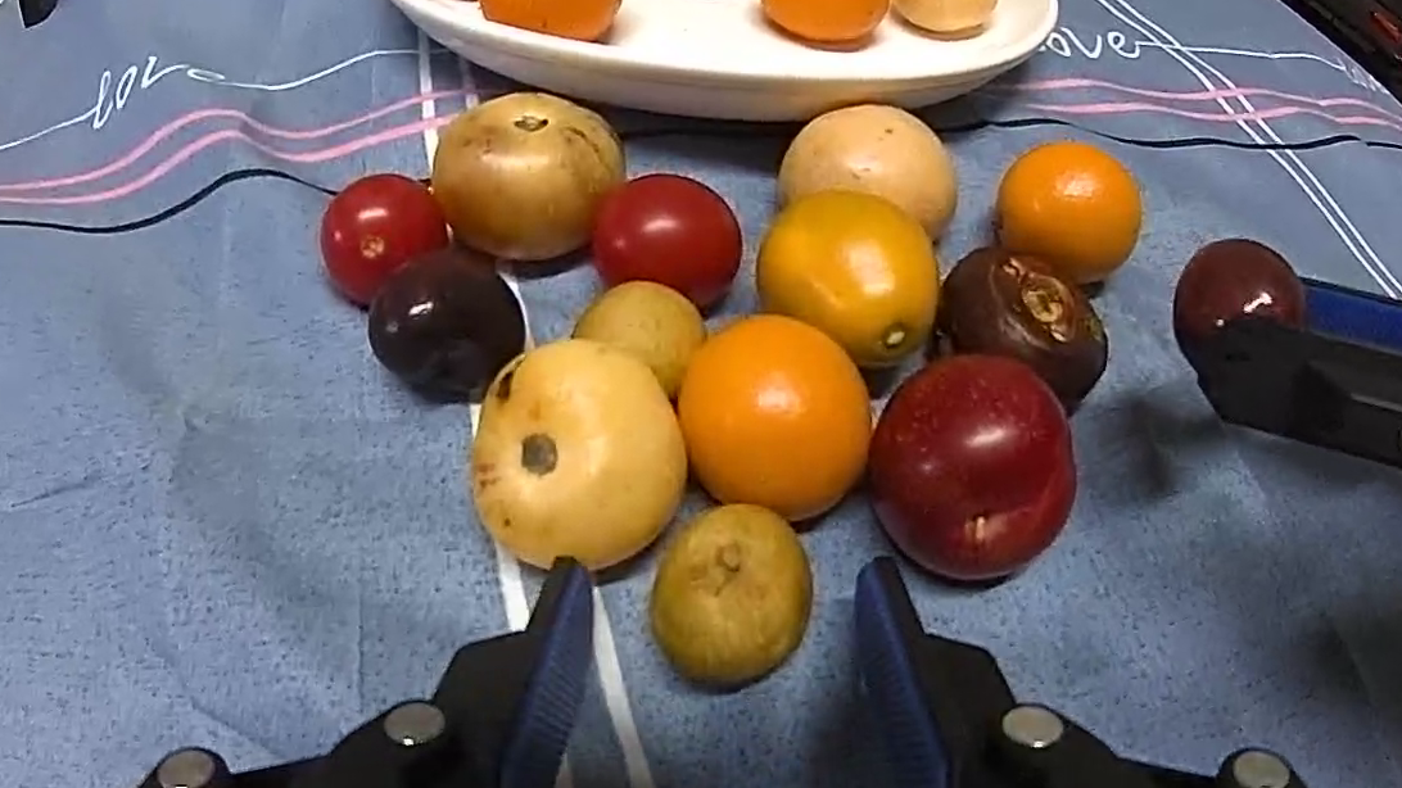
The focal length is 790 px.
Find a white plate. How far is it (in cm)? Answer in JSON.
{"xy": [702, 72], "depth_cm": 18.1}
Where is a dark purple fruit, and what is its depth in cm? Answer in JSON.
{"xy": [446, 316], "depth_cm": 14.4}
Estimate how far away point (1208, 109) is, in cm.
27.0
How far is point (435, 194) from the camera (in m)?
0.17
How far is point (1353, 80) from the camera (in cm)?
33.1
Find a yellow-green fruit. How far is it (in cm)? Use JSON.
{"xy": [731, 599], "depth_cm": 11.3}
